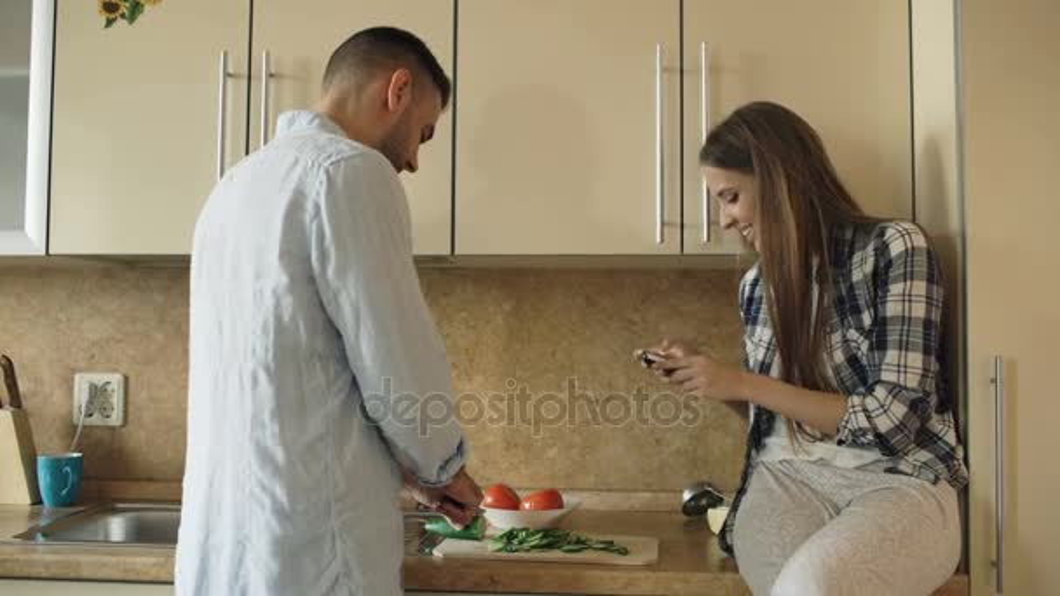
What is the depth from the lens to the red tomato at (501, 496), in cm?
165.6
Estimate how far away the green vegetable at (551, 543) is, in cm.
146.6
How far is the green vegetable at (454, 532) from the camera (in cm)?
155.8
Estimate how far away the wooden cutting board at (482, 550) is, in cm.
140.5
